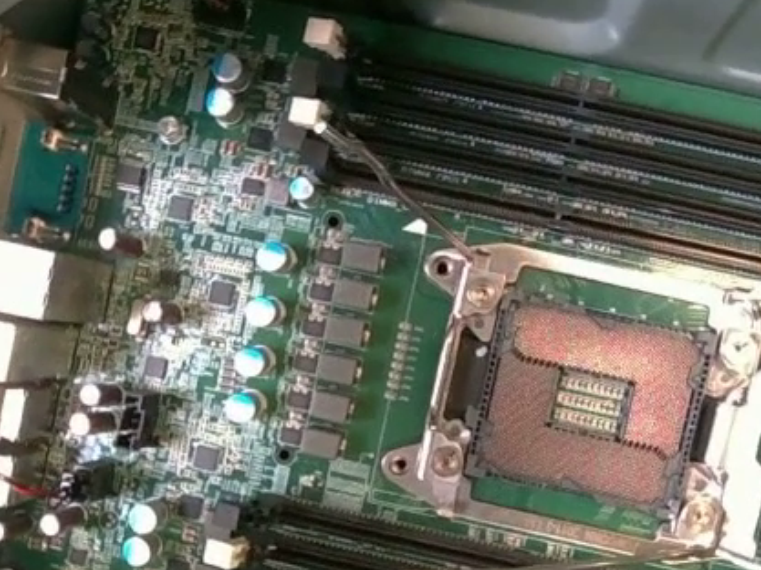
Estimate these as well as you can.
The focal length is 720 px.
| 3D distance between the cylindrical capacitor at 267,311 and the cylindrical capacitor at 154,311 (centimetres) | 3.0 |
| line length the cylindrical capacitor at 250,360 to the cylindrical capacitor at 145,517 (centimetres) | 5.2 |
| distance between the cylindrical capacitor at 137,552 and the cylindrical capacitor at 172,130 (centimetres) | 11.7 |
